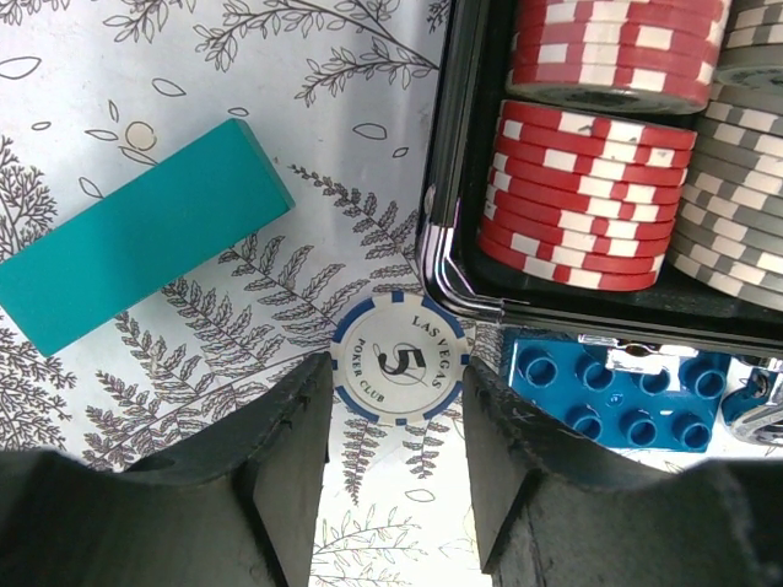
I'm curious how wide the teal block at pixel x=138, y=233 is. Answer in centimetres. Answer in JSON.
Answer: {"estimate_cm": 2.4}
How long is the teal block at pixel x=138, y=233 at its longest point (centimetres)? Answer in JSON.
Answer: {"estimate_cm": 7.6}
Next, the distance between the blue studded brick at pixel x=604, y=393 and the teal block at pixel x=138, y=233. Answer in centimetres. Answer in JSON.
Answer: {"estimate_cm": 12.9}
